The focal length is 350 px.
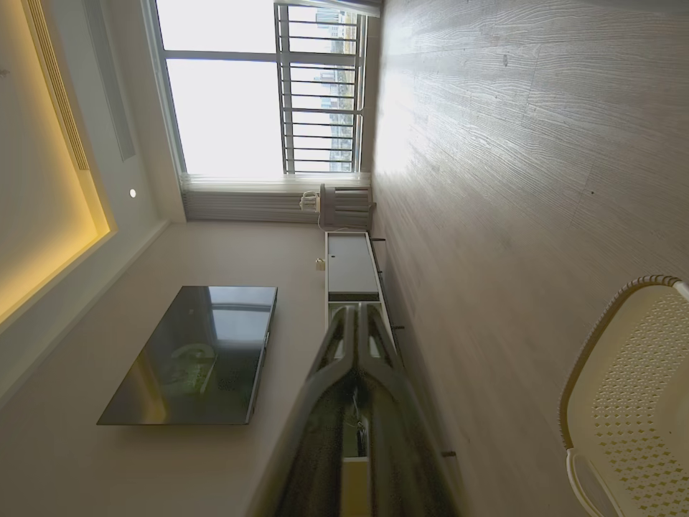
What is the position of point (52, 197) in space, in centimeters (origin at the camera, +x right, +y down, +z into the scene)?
(-234.1, -49.3, 285.6)

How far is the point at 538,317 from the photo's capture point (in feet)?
2.744

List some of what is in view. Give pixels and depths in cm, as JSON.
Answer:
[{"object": "low cabinet", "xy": [350, 265], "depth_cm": 242.4}, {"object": "basket", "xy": [685, 402], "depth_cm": 43.8}, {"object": "dark television", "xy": [198, 367], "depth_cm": 214.1}]

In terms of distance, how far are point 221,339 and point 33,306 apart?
139.4cm

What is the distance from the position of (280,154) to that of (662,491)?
4109 mm

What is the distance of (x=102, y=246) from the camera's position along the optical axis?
321.0cm

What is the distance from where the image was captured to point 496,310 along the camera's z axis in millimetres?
1053

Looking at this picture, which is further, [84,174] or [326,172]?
[326,172]

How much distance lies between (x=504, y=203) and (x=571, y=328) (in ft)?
1.348

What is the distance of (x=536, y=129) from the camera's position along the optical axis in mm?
830

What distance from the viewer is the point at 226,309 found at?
2608 mm

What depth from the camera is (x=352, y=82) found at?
3.685 meters

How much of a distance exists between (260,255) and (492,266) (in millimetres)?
2620

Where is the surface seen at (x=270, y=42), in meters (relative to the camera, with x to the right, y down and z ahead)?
(-0.747, -2.204, 3.600)

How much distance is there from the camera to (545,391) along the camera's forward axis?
0.813 metres

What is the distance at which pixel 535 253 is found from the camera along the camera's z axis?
844mm

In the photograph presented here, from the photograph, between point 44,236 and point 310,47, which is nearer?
point 44,236

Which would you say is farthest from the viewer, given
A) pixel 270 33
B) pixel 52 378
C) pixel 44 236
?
pixel 270 33
